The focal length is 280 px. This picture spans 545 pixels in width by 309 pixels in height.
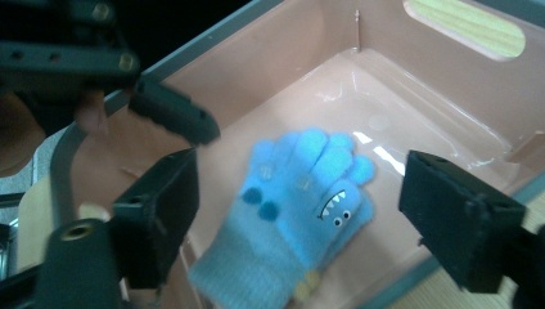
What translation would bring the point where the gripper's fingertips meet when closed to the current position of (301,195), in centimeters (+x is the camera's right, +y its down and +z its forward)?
(1.1, 2.0, 7.3)

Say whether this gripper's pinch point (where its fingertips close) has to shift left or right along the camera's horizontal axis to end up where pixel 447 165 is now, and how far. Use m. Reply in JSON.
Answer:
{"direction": "right", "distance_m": 0.042}

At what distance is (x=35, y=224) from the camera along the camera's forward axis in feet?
0.912

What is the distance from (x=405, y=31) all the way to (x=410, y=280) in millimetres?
187

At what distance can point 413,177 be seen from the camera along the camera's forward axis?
0.293ft

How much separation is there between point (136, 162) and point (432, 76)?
0.245 meters

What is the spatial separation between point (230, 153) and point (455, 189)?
196 mm

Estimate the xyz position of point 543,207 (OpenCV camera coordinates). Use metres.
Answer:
(0.162, 0.032, 0.166)

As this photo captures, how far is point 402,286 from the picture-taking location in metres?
0.093

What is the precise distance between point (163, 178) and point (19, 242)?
31.1 centimetres

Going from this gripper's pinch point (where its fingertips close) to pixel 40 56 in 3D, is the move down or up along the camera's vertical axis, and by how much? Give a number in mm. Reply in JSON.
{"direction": "up", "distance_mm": 41}

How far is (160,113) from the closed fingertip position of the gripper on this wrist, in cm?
6.4

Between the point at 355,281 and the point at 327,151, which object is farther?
the point at 327,151

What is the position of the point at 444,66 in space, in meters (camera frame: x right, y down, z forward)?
(0.123, -0.063, 0.198)

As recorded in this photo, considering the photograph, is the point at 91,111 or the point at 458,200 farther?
the point at 91,111

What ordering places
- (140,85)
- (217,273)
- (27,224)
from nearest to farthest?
(140,85), (217,273), (27,224)

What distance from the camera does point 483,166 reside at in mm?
183

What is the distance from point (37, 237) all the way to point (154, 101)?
10.10 inches

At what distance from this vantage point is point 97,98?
117 mm

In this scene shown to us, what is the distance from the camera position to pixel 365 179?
7.70 inches

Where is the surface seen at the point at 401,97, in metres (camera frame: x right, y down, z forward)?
(0.105, -0.046, 0.225)

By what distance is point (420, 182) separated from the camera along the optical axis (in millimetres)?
85

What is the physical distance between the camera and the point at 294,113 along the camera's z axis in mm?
248

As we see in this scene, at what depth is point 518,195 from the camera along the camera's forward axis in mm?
97

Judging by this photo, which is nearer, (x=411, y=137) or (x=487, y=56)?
(x=487, y=56)

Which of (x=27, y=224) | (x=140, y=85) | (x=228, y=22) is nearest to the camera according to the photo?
(x=140, y=85)

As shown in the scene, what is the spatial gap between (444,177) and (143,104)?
11.4 cm
